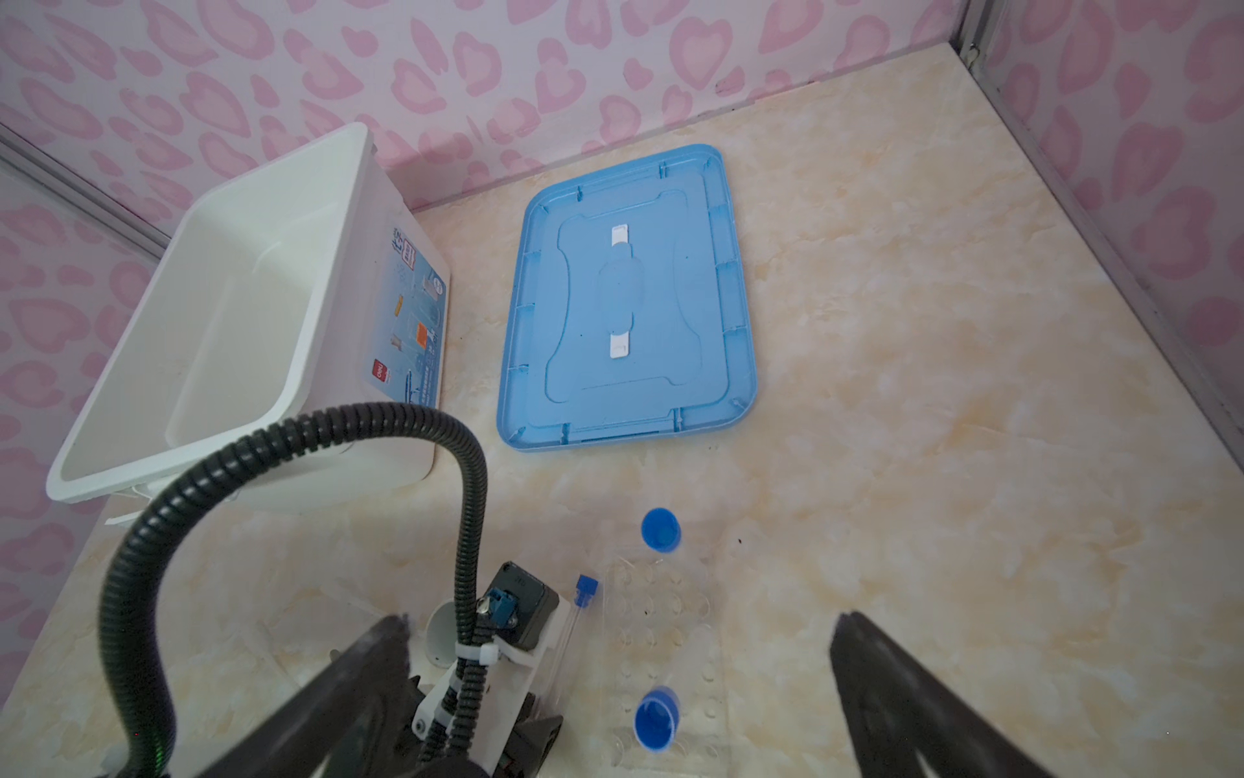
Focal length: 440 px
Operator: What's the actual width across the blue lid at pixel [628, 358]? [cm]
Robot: 24.9 cm
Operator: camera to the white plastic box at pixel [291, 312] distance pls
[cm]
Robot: 53.6 cm
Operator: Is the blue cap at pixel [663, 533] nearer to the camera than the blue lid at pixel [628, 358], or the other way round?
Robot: the blue cap
